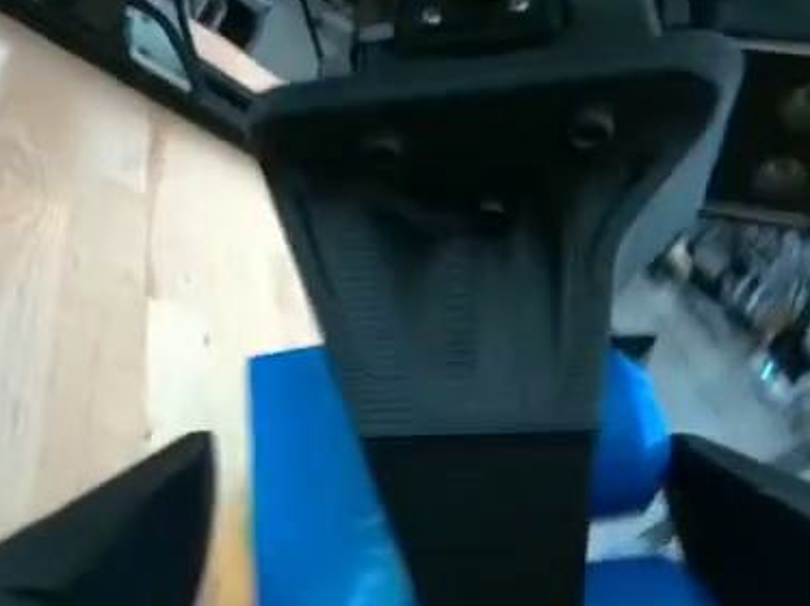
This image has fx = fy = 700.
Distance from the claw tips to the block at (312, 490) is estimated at 0.023 m.
